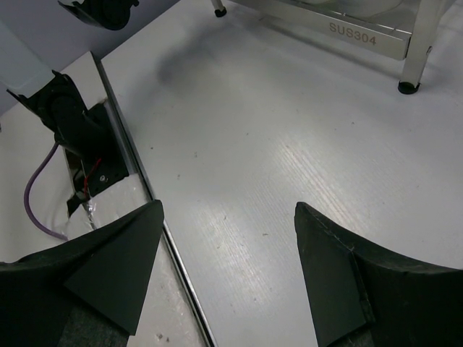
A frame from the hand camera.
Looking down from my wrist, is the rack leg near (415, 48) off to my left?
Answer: no
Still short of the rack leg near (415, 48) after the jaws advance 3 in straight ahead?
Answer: yes
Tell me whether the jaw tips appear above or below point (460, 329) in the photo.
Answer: above
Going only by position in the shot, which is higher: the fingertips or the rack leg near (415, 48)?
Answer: the rack leg near (415, 48)
